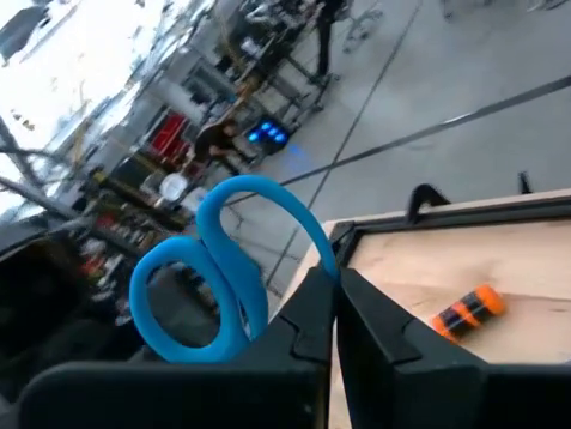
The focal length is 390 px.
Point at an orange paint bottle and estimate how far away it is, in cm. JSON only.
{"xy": [467, 312], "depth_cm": 42.9}
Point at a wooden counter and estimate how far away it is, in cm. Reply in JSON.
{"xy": [560, 258], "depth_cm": 41.1}
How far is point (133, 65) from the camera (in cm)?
431.2
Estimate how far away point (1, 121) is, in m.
3.05
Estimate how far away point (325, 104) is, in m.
4.78
